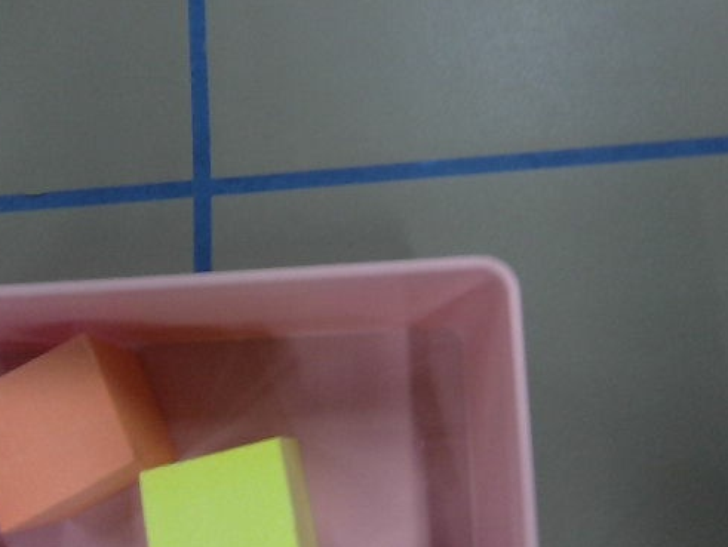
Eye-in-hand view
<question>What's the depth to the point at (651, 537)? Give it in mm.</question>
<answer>Roughly 341 millimetres.</answer>
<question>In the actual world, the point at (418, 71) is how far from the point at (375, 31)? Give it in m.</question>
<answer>I'd say 0.036 metres.</answer>
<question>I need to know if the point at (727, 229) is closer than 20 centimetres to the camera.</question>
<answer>nope</answer>
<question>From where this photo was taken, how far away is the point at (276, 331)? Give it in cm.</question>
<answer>I'd estimate 34.7 centimetres.</answer>
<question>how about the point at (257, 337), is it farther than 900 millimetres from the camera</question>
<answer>nope</answer>
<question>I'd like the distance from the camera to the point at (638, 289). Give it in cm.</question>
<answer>I'd say 36.7 centimetres.</answer>
